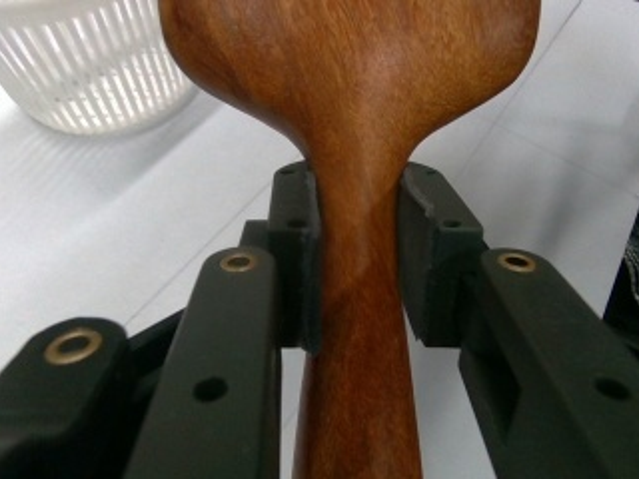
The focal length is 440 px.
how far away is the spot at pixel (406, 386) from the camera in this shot 89 mm
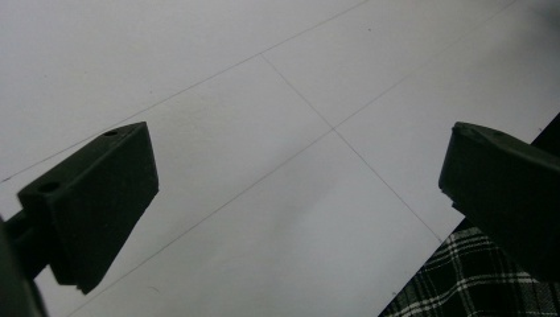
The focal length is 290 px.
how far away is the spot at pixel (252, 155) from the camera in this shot 202 mm
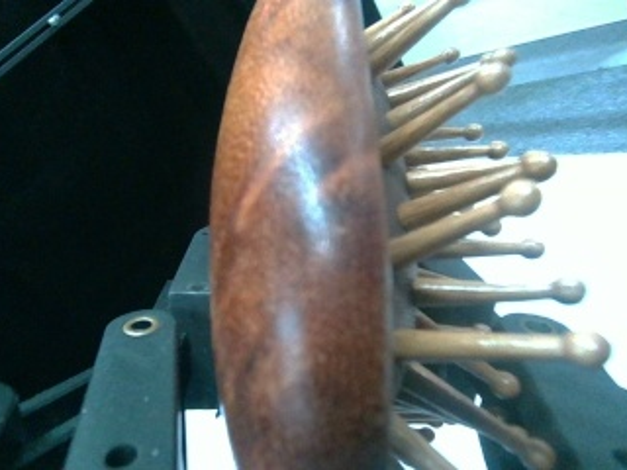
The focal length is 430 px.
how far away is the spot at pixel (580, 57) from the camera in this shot 1347 mm
